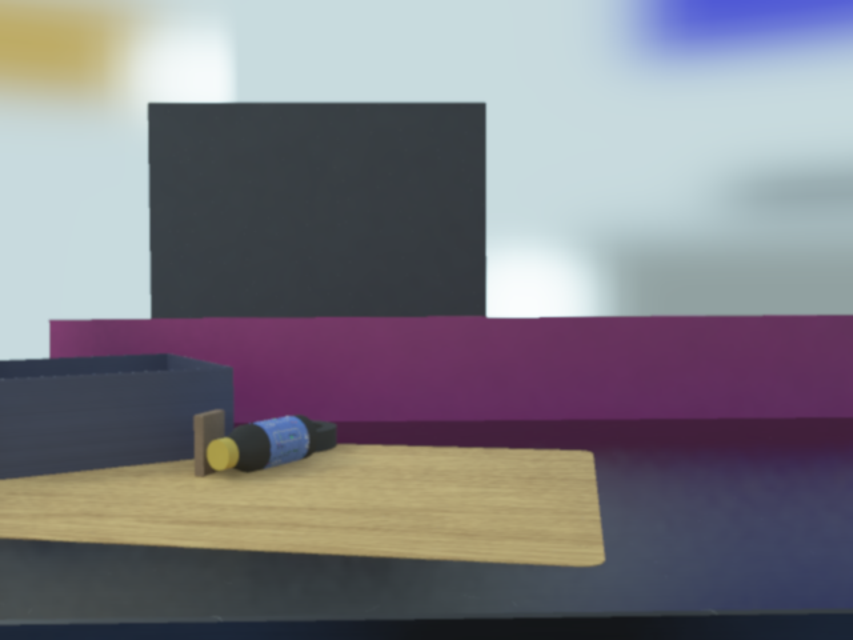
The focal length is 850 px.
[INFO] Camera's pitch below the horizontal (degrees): 2 deg
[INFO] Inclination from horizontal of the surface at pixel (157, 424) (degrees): 90 deg
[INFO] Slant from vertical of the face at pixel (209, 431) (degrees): 0 deg
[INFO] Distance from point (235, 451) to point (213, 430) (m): 0.05 m
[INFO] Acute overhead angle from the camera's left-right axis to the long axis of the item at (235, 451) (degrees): 58 deg
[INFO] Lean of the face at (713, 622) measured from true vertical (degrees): 1 deg
